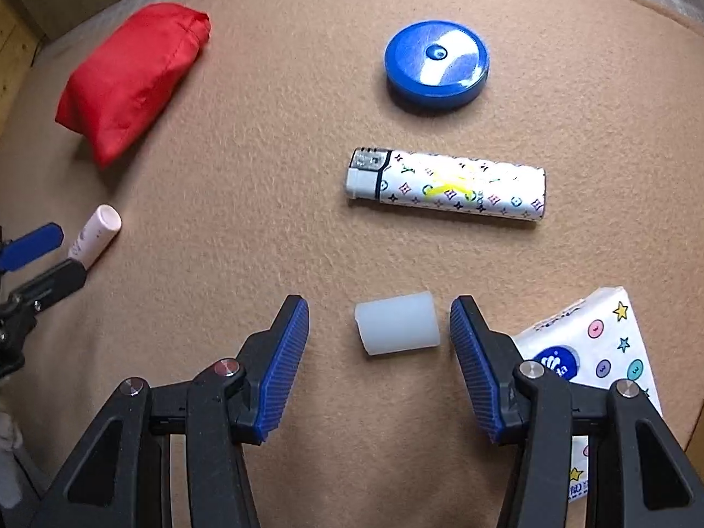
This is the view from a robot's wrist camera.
**Question:** In a right-to-left scan of the image, is the tissue pack met before or after the midpoint?
**Answer:** before

**Question:** Measuring horizontal pixel position from the image's left edge, is the patterned white lighter farther from that edge than the tissue pack?
**Answer:** no

**Question:** If image x increased to the left instead, would the x of the pink bottle at 96,233 minus the x of the patterned white lighter be negative or positive?
**Answer:** positive

**Question:** Would a student be correct in claiming the camera is closer to the patterned white lighter than to the tissue pack?
**Answer:** no

**Question:** If the pink bottle at 96,233 is the target, which direction of camera turn would correct the aim, right or left?
**Answer:** left

